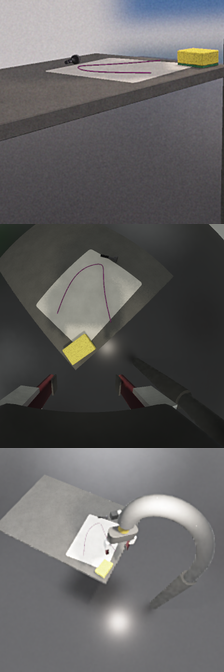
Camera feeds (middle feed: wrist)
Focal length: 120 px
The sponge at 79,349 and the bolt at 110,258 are 36 cm apart.
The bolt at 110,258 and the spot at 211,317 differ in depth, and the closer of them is the bolt at 110,258.
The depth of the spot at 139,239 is 130 cm.
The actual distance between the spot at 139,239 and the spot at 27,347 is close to 214 cm.
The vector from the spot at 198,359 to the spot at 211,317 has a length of 65 cm.
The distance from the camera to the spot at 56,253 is 39 cm.
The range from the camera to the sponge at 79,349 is 35 cm.
